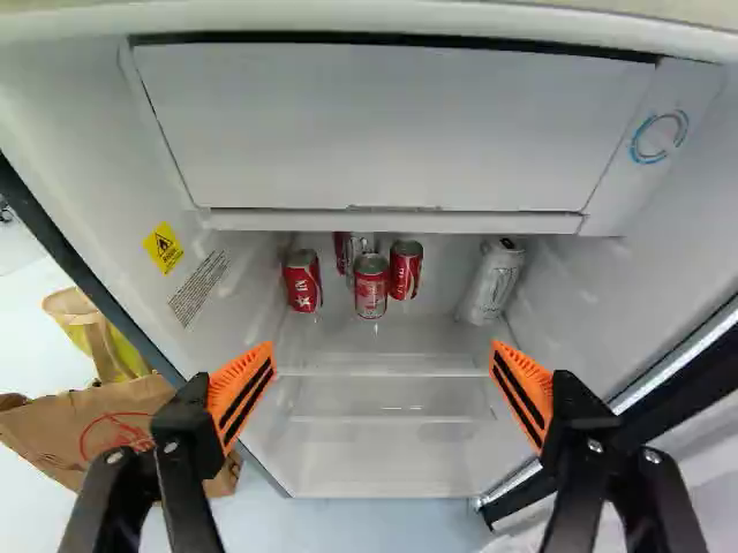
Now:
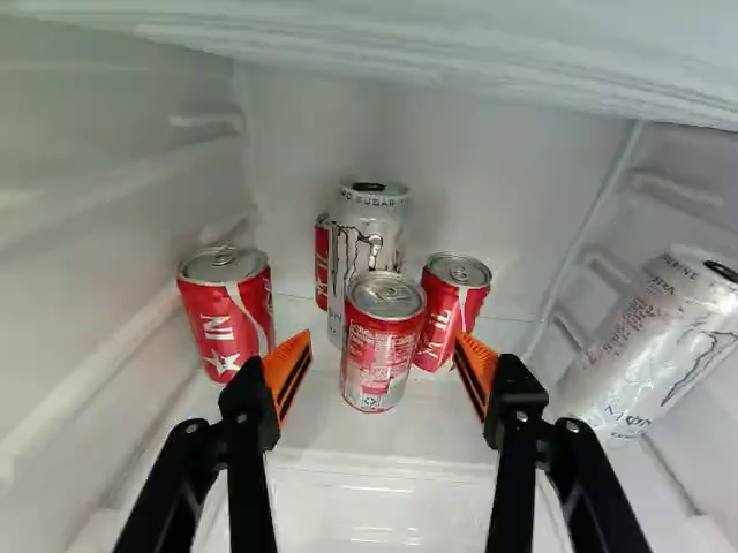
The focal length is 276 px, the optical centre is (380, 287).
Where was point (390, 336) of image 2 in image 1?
[374, 282]
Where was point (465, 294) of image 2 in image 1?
[409, 260]
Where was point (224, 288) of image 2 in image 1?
[302, 268]
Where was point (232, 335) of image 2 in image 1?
[306, 288]
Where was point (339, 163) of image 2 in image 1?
hidden
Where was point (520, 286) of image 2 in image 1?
[456, 250]
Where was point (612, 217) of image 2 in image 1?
hidden
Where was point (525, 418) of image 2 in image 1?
on the gripper
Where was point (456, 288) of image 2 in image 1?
[404, 258]
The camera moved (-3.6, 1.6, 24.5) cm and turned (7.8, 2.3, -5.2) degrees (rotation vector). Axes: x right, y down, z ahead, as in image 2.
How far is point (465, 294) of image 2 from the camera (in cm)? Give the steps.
Same point in image 1: (409, 260)
Lens distortion: small
Without the rotation = (409, 260) rotated by (-7.8, -2.3, 5.2) degrees = (398, 300)
Shift in x = 398 - 465 = -67 px
Pixels from centre = 398 - 380 = 18 px
Depth = (focal length * move right - pixels from centre * move ahead) / shift = (276 * (-3.6) - 18 * 24.5) / (-67) = (-993.6 - 441) / (-67) = -1434.6 / (-67) = 21.4 cm
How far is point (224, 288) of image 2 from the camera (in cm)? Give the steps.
Same point in image 1: (302, 268)
Lens distortion: small
Without the rotation = (302, 268) rotated by (-7.8, -2.3, 5.2) degrees = (290, 298)
Shift in x = 290 - 224 = 66 px
Pixels from centre = 290 - 380 = -90 px
Depth = (focal length * move right - pixels from centre * move ahead) / shift = (276 * (-3.6) - (-90) * 24.5) / 66 = (-993.6 - (-2205)) / 66 = 1211.4 / 66 = 18.4 cm
